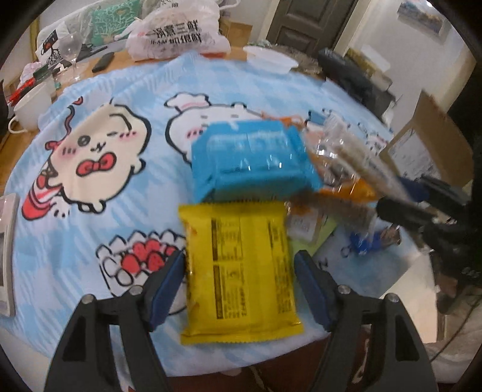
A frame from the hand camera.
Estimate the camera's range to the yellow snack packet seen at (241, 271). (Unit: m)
The range from the camera to the yellow snack packet seen at (241, 271) is 0.108 meters.
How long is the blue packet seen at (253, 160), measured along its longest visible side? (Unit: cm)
The physical length of the blue packet seen at (253, 160) comes to roughly 10.0 centimeters.
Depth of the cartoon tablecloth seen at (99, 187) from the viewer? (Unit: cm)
The estimated depth of the cartoon tablecloth seen at (99, 187) from the camera is 13.3 centimeters.
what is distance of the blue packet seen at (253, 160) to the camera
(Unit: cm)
From the viewpoint of this photo, the blue packet seen at (253, 160) is 12.6 centimeters away.
